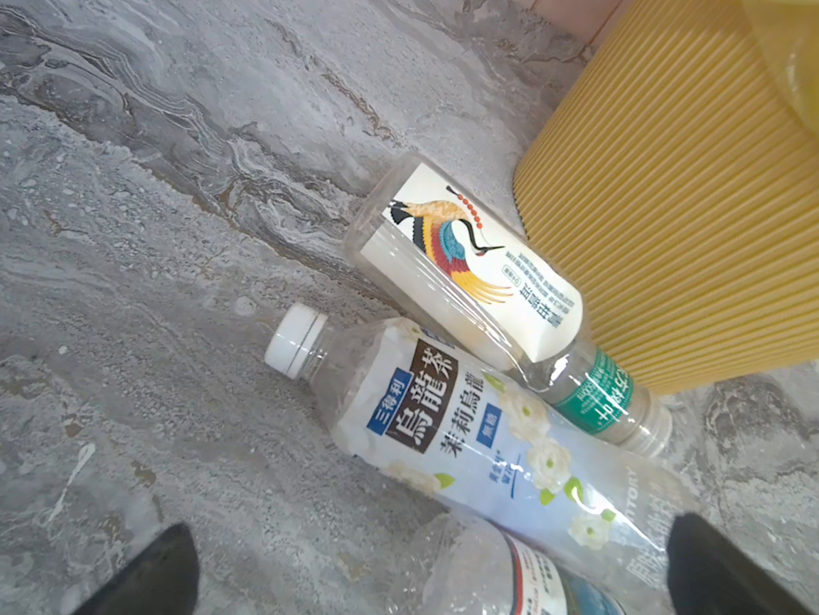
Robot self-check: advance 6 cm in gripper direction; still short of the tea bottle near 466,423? yes
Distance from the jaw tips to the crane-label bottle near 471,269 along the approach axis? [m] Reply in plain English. Moving straight along its axis, the tool tip reaches the level of the crane-label bottle near 471,269 after 0.155 m.
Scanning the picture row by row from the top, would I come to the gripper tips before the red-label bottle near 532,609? Yes.
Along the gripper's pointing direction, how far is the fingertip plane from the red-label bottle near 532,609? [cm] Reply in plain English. Along the gripper's pointing direction, the red-label bottle near 532,609 lies ahead of the fingertips by 4.4 cm.
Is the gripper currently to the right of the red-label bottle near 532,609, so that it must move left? no
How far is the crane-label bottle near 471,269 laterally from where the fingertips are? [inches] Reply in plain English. Lining my fingers up with the crane-label bottle near 471,269 takes a sideways move of 0.9 in right.
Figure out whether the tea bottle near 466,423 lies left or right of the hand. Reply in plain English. From the hand's current position, the tea bottle near 466,423 is to the right.
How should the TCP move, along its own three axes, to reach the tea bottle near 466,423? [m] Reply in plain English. In the tool frame, the offset from the fingertips to the tea bottle near 466,423 is 0.016 m right, 0.056 m down and 0.093 m forward.
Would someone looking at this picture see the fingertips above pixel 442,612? Yes.
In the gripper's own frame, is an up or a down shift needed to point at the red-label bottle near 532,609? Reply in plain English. For pointing at the red-label bottle near 532,609, the required vertical shift in the end effector's frame is down.
